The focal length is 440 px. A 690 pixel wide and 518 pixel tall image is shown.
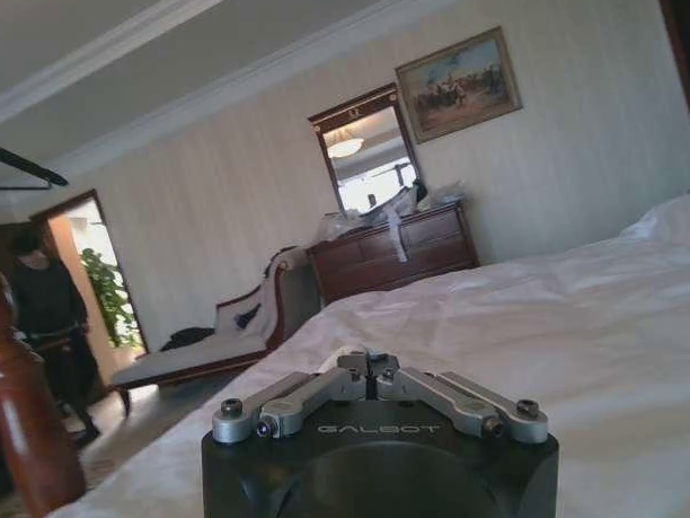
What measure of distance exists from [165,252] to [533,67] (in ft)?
11.66

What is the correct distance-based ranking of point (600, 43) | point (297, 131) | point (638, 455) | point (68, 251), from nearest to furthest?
point (638, 455), point (600, 43), point (297, 131), point (68, 251)

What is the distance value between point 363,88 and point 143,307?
299.3cm

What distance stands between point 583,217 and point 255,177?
2.66 meters

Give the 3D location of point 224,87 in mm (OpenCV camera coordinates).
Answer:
(-1058, -1512, 3869)

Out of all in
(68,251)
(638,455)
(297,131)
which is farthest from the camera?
(68,251)

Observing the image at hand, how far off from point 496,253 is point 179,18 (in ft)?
9.03

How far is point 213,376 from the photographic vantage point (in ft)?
13.47

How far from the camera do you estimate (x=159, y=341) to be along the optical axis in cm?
440.1

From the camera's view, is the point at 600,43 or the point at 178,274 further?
the point at 178,274

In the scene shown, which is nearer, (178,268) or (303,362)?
(303,362)

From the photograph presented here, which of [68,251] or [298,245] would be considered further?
[68,251]

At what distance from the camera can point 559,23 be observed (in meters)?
3.11

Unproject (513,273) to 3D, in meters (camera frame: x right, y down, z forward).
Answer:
(0.501, 0.044, 1.312)

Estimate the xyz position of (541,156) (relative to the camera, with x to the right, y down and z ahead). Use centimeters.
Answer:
(145.1, -75.8, 325.0)

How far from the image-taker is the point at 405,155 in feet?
11.42

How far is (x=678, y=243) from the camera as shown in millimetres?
1042

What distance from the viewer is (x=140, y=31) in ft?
9.38

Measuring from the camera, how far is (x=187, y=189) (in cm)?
410.9

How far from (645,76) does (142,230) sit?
4.36 m

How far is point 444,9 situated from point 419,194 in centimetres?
141.6

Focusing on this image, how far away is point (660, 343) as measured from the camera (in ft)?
1.76

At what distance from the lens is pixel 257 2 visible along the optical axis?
287.6 centimetres
